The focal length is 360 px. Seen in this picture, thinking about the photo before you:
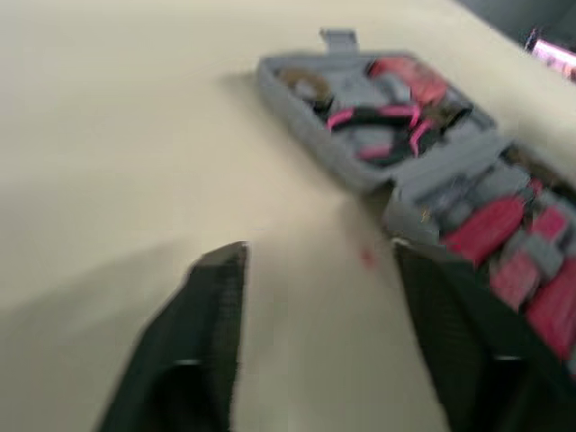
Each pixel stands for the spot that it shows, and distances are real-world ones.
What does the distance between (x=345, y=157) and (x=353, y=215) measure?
0.033 metres

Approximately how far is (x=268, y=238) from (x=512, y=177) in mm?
201

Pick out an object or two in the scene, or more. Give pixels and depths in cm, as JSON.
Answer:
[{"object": "case", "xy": [424, 163], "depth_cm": 21.9}]

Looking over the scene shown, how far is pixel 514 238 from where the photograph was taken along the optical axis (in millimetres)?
211

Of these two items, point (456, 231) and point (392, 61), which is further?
point (392, 61)

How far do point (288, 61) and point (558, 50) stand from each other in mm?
813

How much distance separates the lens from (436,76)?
316 mm

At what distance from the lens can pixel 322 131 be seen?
7.96 inches

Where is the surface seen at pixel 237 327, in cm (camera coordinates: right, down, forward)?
(-1.3, 2.5, 8.2)

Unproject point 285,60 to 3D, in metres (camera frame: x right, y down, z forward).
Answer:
(-0.004, -0.110, 0.243)

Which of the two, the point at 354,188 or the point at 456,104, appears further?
the point at 456,104

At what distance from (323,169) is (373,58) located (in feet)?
0.518

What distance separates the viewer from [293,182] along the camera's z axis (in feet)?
0.630

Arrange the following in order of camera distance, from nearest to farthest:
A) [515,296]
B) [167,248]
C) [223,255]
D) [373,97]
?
[223,255] → [167,248] → [515,296] → [373,97]

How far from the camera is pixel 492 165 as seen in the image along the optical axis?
0.264m

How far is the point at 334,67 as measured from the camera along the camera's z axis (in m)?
0.276

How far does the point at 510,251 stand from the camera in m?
0.200

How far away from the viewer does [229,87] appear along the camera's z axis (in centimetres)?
22.7
